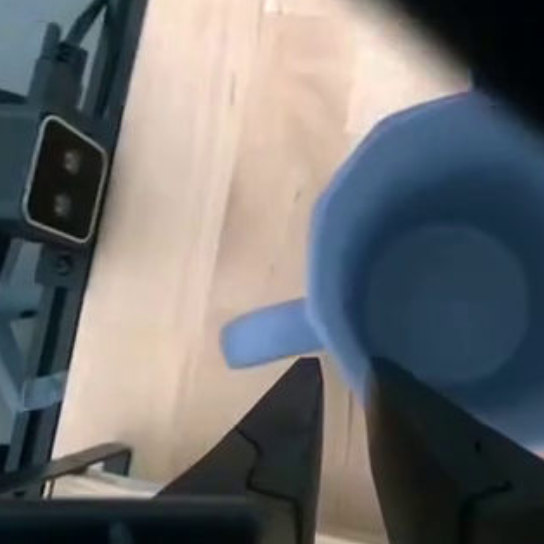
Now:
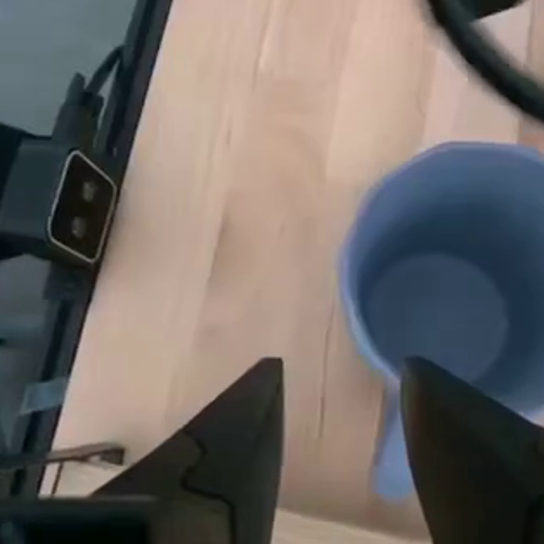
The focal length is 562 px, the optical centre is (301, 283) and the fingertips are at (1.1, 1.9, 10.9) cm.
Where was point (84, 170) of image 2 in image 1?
[64, 138]
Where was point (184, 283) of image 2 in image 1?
[190, 260]
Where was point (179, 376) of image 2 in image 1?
[188, 367]
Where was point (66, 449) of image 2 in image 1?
[68, 456]
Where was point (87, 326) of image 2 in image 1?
[84, 314]
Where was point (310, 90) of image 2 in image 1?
[326, 30]
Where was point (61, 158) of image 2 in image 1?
[34, 125]
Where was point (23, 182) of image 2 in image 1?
out of view
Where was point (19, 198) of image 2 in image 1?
out of view
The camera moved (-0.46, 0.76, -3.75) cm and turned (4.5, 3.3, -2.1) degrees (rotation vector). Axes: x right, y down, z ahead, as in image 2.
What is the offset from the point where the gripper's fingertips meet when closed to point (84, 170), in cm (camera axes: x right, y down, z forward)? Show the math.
Match in image 1: (64, 138)
Lens distortion: small
Without the rotation = (64, 138) rotated by (-4.5, -3.3, 2.1) degrees = (34, 172)
Disparity in x = 34 - 84 = -50 px
Pixels from centre = 34 - 301 = -267 px
Depth = (focal length * move right - pixels from centre * move ahead) / disparity = (562 * (-0.46) - (-267) * (-3.75)) / (-50) = (-258.52 - 1001.25) / (-50) = -1259.77 / (-50) = 25.2 cm
Right of the camera = (x - centre x) * depth / focal length = (84 - 301) * 25.2 / 562 = -9.7 cm
Down from the camera = (y - centre y) * depth / focal length = (170 - 283) * 25.2 / 562 = -5.1 cm
Offset = (right, down, depth) - fingertips = (-9.7, -5.1, 25.2) - (1.1, 1.9, 10.9) = (-10.8, -7.0, 14.3) cm
Would closing now pinch that exact spot? no
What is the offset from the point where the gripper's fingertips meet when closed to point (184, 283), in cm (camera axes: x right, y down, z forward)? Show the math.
Match in image 1: (190, 260)
Lens distortion: small
Without the rotation = (190, 260) rotated by (-4.5, -3.3, 2.1) degrees = (156, 299)
Disparity in x = 156 - 184 = -28 px
Pixels from centre = 156 - 301 = -145 px
Depth = (focal length * move right - pixels from centre * move ahead) / disparity = (562 * (-0.46) - (-145) * (-3.75)) / (-28) = (-258.52 - 543.75) / (-28) = -802.27 / (-28) = 28.7 cm
Right of the camera = (x - centre x) * depth / focal length = (184 - 301) * 28.7 / 562 = -6.0 cm
Down from the camera = (y - centre y) * depth / focal length = (283 - 283) * 28.7 / 562 = 0.0 cm
Offset = (right, down, depth) - fingertips = (-6.0, 0.0, 28.7) - (1.1, 1.9, 10.9) = (-7.1, -1.9, 17.8) cm
Would closing now pinch that exact spot? no
